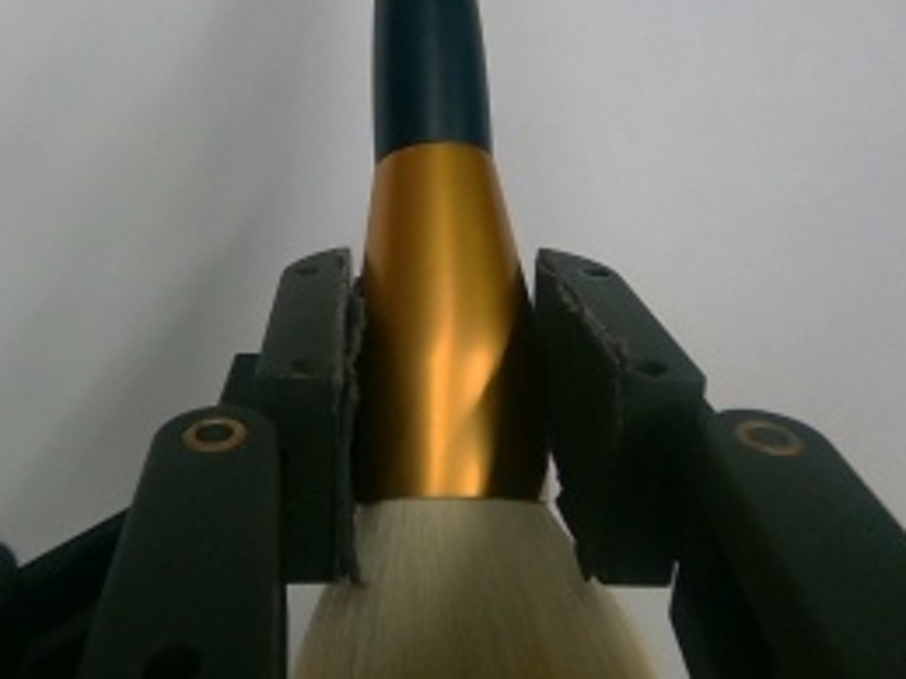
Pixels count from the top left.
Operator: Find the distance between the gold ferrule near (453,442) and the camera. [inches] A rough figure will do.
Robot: approx. 3 in
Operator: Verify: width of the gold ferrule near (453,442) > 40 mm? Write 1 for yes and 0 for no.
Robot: 0
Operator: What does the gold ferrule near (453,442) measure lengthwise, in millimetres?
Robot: approx. 39 mm
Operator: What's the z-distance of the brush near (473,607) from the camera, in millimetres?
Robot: approx. 64 mm
